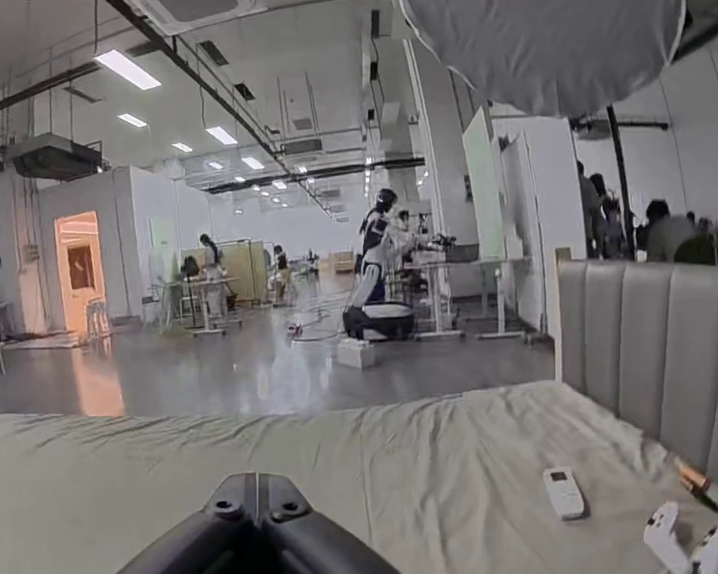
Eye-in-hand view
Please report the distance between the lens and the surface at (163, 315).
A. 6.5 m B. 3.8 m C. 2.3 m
A
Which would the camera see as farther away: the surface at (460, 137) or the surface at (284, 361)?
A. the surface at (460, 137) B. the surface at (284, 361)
A
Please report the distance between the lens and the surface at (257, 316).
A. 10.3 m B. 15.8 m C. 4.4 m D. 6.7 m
D
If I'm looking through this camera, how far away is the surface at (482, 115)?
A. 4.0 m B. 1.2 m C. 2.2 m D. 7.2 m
A
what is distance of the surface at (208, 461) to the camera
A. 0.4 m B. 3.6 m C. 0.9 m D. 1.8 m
C
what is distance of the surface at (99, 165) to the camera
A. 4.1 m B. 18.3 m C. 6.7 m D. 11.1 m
C
